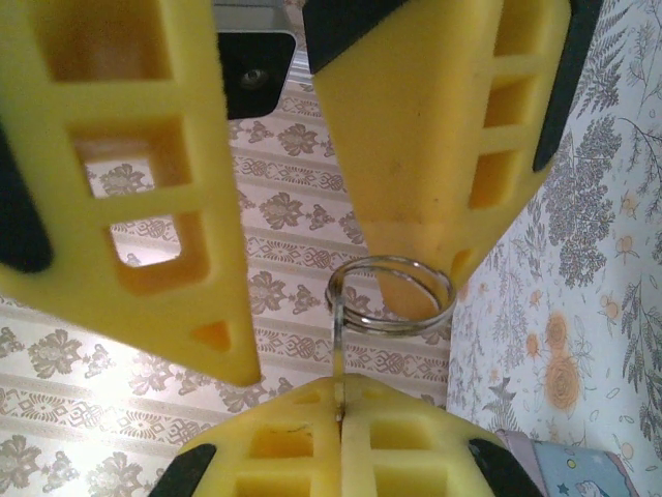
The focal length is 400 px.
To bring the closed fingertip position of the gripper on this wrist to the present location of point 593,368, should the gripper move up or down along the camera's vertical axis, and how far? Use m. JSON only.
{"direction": "down", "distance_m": 0.052}

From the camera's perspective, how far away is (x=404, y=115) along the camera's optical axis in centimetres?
7.2

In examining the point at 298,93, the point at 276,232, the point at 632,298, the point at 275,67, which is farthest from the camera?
the point at 298,93

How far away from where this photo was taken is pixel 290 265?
644mm

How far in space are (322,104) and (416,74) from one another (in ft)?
0.12

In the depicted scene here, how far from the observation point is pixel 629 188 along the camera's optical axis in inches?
11.27

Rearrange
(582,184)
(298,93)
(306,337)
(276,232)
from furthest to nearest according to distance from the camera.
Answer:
(298,93) → (276,232) → (306,337) → (582,184)

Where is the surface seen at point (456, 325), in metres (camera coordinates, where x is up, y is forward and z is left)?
(-0.112, 0.587, -0.178)

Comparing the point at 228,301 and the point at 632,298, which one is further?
the point at 632,298

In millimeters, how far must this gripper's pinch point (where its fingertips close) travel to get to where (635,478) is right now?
252

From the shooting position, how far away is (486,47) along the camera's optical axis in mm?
57

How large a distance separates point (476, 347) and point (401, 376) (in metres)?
0.14

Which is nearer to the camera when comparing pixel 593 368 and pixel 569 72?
pixel 569 72

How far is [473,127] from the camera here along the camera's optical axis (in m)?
0.06

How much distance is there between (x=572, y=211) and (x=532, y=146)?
0.34 meters

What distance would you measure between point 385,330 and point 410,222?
22 mm

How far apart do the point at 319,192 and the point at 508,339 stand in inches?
15.36

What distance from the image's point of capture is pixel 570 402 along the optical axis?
308 mm

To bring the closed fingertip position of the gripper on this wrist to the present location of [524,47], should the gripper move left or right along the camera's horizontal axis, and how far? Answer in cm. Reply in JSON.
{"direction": "right", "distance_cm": 2.7}

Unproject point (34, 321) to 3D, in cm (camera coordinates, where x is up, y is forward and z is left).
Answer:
(-10.6, 58.4, 44.0)

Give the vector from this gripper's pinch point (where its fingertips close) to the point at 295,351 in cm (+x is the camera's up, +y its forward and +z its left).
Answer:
(-11.8, 50.5, 6.0)

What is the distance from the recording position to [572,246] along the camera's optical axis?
343mm

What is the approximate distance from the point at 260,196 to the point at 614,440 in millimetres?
563

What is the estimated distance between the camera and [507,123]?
0.07m

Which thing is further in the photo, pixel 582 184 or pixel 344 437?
pixel 582 184

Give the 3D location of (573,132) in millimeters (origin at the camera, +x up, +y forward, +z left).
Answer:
(109, 371, -222)

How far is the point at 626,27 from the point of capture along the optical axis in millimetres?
323
